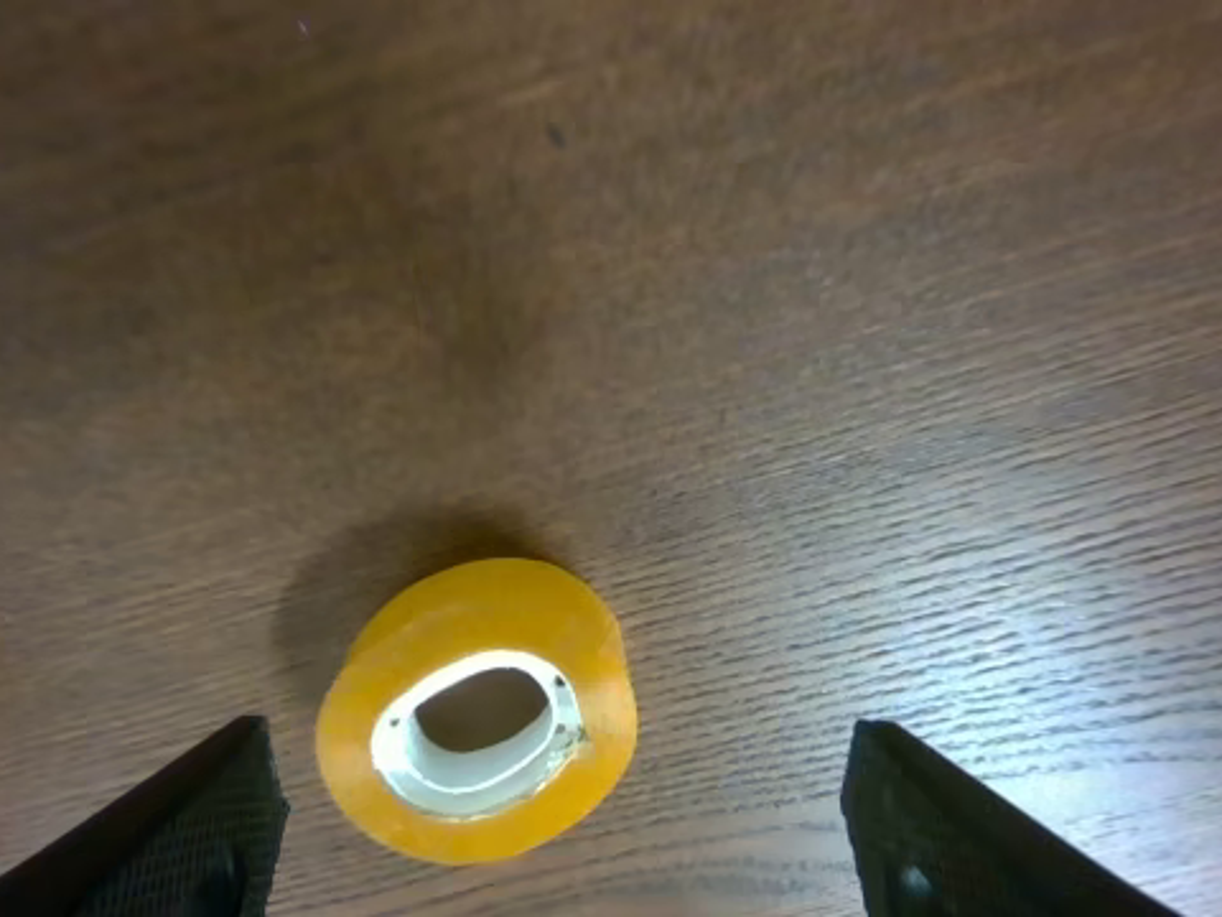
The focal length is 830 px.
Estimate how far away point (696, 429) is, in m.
0.152
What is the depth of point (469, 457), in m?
0.153
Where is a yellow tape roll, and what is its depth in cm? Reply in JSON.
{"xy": [454, 806], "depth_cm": 15.1}
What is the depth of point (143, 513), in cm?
15.4
